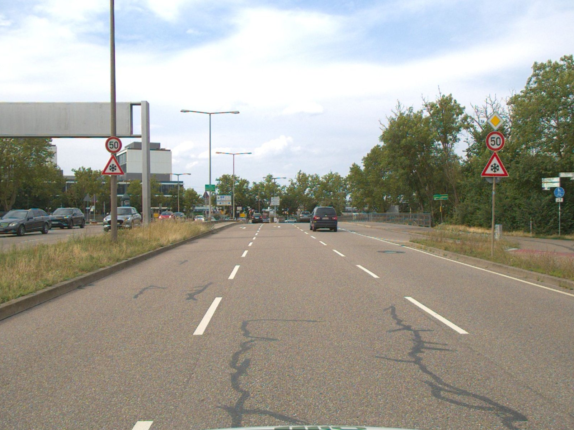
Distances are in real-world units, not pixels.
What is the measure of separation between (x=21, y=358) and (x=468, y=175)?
41.9 meters

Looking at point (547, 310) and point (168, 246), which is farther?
point (168, 246)

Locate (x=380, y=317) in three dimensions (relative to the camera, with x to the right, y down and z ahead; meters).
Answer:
(1.33, 1.39, 8.24)

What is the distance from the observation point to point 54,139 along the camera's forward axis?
3173 centimetres

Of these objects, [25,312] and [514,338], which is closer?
[514,338]

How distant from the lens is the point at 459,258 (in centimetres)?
1848

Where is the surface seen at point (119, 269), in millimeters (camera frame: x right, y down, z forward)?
(-4394, 1358, 15191)

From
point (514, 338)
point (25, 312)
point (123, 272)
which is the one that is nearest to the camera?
point (514, 338)

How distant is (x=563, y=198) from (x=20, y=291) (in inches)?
1284

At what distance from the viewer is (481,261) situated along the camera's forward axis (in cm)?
1728

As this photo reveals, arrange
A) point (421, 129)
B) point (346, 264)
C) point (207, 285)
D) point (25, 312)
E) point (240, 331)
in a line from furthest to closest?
point (421, 129) → point (346, 264) → point (207, 285) → point (25, 312) → point (240, 331)

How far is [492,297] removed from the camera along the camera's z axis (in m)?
10.3

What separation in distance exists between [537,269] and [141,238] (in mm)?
17180

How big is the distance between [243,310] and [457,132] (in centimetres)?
4172

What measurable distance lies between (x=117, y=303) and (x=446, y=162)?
1553 inches

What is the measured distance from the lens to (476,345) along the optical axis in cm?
649

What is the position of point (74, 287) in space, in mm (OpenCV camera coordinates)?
(-4233, 1378, 11591)

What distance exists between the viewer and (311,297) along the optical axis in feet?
33.5

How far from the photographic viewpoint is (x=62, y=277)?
11.6 metres

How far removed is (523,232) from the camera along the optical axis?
119 ft

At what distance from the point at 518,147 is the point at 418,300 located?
3025cm

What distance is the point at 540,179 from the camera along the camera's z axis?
3590cm

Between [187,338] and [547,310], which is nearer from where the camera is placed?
[187,338]
